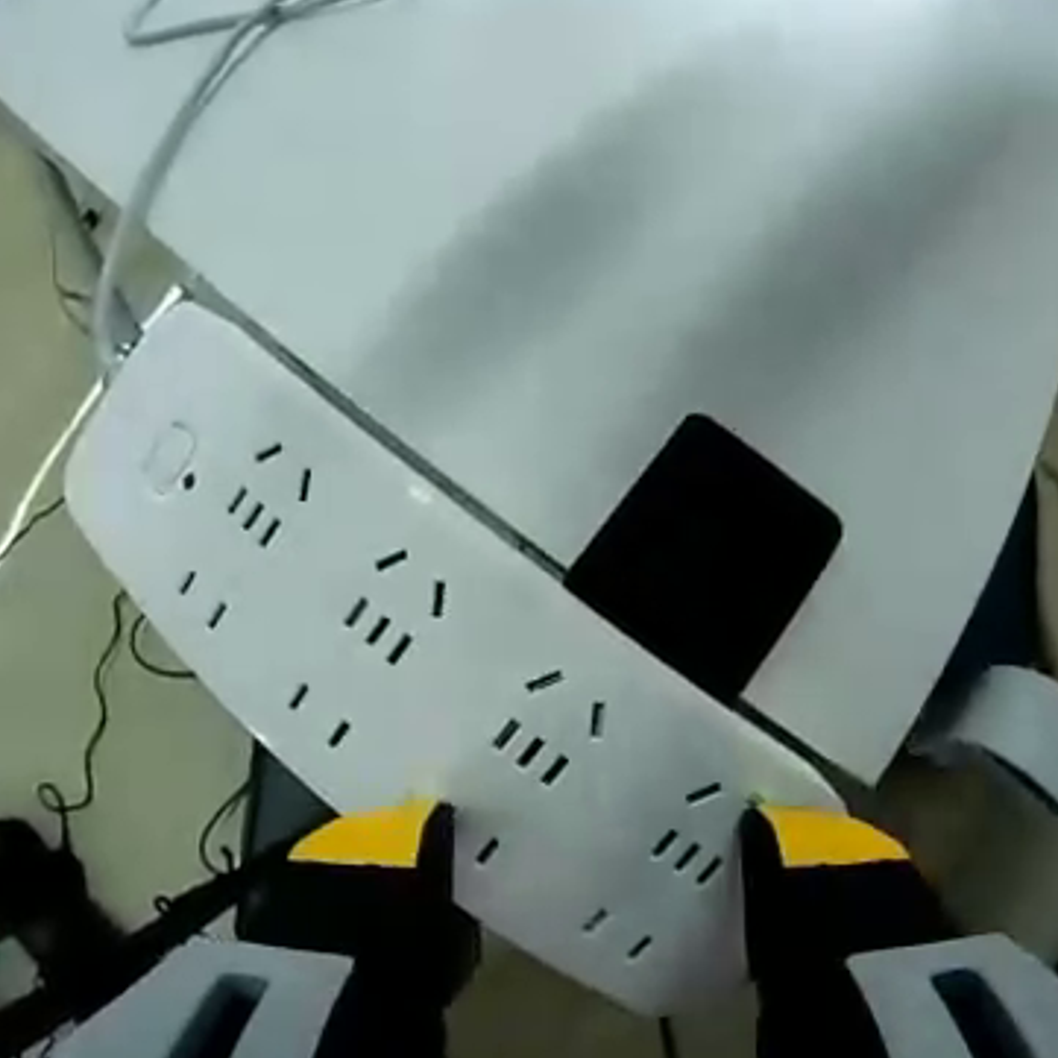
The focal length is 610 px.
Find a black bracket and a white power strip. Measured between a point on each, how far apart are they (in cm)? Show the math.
Black bracket: at (707, 555), depth ≈ 14.3 cm
White power strip: at (370, 596), depth ≈ 12.7 cm
Difference across the image ≈ 7.6 cm
Depth difference = 14.3 − 12.7 = 1.6 cm
Total distance = √(difference across the image² + depth difference²) = √(7.6² + 1.6²) = 7.8 cm
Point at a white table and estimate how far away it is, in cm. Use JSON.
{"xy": [722, 148], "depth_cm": 17.3}
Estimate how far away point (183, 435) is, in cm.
13.2
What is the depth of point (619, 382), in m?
0.153
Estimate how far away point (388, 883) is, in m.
0.073
